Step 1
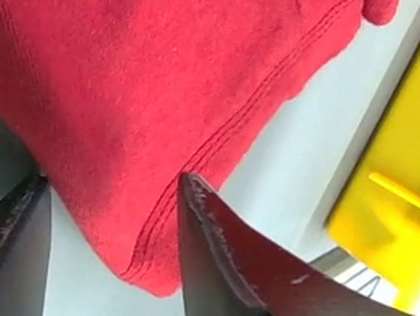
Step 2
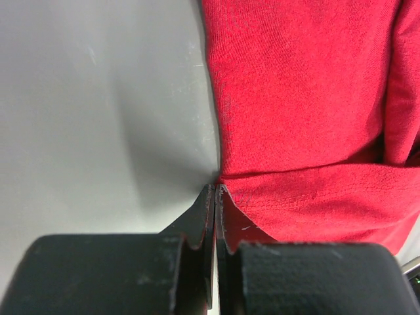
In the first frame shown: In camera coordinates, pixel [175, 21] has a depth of 14.9 cm.
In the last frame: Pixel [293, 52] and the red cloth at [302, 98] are 2.7 cm apart.
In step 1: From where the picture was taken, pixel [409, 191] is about 34.2 cm away.
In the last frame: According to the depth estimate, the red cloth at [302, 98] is 14.0 cm from the camera.
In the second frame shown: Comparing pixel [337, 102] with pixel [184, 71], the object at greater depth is pixel [337, 102].
